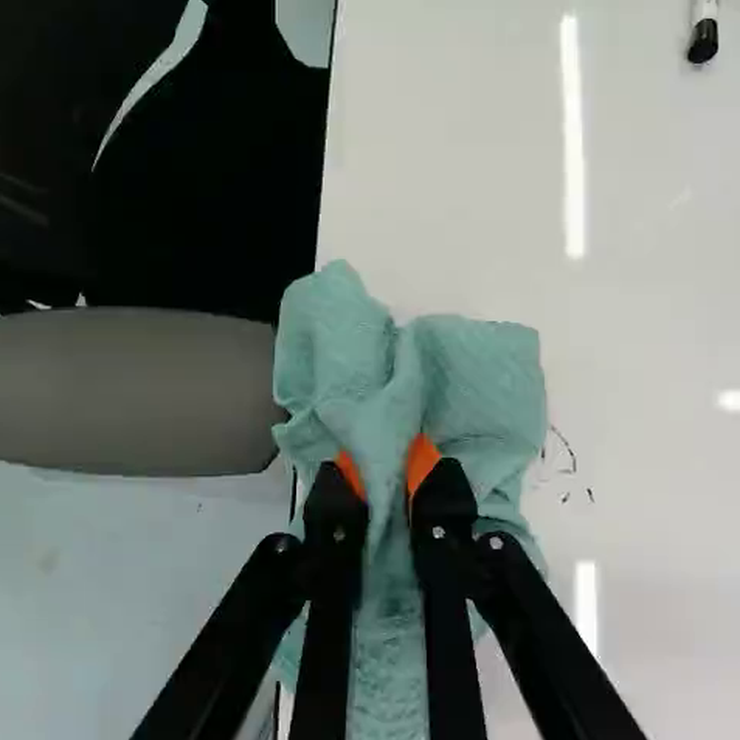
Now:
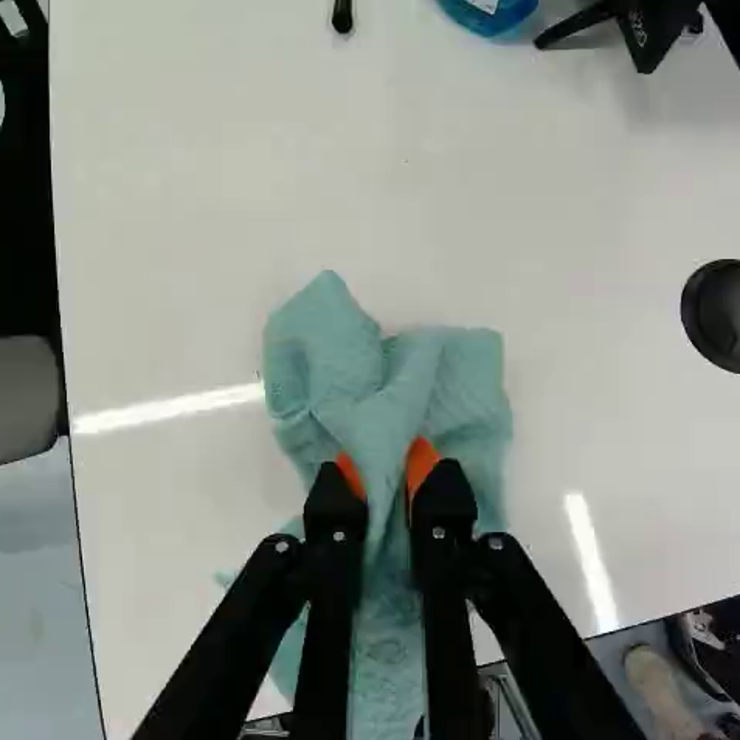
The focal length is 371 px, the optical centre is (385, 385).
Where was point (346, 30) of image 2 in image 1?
[700, 61]
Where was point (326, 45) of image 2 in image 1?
[671, 76]
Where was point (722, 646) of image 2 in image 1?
out of view
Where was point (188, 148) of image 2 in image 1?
[498, 146]
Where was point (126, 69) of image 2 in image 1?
[434, 31]
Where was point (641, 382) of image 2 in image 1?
out of view
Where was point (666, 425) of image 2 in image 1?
out of view
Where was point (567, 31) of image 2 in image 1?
out of view
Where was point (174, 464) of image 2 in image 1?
hidden
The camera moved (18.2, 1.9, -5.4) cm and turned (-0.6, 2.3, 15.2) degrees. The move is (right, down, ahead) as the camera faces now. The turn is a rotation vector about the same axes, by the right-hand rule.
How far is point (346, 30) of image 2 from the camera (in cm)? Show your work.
In image 1: (700, 61)
Lens distortion: too large to triangulate
Depth ≈ 31.3 cm
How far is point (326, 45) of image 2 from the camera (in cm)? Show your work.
In image 1: (671, 76)
Lens distortion: too large to triangulate
Depth ≈ 31.6 cm
